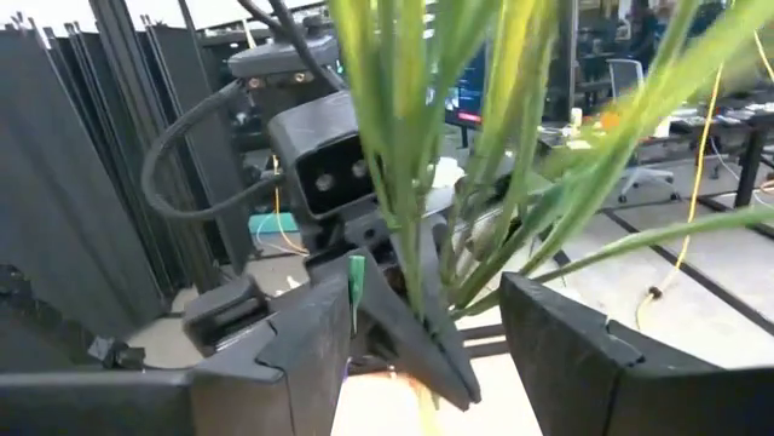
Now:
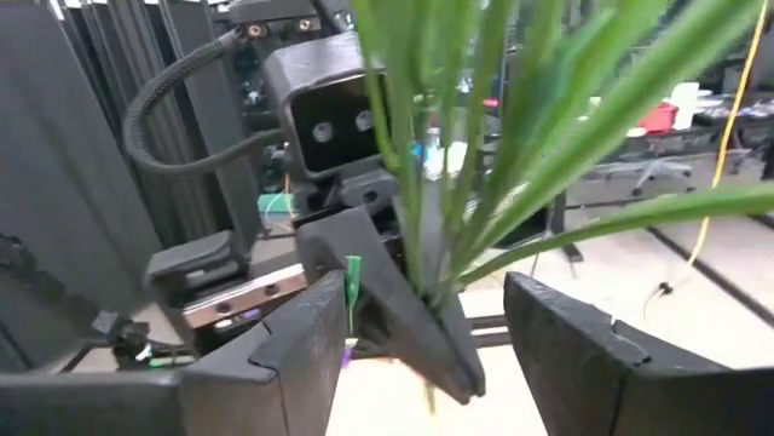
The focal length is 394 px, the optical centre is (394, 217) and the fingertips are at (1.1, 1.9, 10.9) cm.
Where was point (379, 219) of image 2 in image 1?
[377, 252]
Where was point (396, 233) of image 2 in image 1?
[393, 262]
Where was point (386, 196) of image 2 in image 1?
[383, 233]
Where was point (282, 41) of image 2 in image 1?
[279, 89]
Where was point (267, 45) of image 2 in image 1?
[266, 93]
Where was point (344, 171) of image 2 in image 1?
[344, 211]
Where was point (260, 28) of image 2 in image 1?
[259, 81]
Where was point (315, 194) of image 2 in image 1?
[320, 234]
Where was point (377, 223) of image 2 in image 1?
[377, 256]
